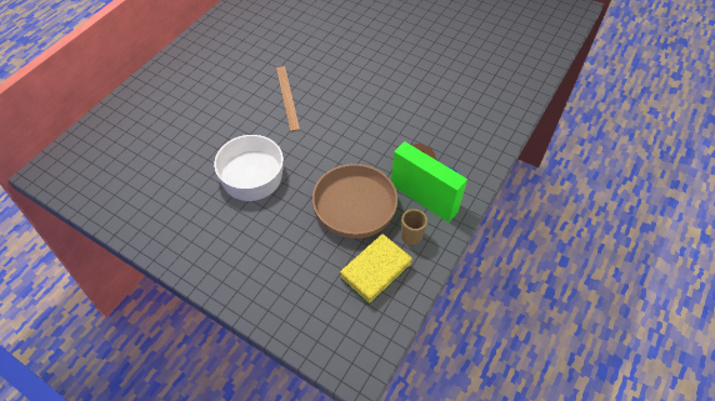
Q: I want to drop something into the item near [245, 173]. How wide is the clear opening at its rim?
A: 11.8 cm.
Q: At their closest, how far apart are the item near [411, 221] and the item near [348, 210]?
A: 1.9 cm.
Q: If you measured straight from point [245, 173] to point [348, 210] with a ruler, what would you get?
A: 20.6 cm.
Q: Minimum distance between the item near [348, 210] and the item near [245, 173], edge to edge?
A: 6.7 cm.
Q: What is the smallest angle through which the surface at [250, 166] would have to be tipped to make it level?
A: 0 degrees.
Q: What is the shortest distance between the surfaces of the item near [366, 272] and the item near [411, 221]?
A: 2.3 cm.
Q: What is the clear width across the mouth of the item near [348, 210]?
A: 14.0 cm.
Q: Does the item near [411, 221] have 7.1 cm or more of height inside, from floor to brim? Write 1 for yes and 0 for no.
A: 0
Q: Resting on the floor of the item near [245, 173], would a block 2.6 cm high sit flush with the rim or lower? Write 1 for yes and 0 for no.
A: 1
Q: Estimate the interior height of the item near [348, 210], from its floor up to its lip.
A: 2.4 cm.
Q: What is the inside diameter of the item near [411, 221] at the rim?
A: 3.5 cm.
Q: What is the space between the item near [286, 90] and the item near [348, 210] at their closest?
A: 13.9 cm.
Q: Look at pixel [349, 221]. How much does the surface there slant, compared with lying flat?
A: 0 degrees.
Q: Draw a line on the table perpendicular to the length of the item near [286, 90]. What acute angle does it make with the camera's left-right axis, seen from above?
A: 15 degrees.
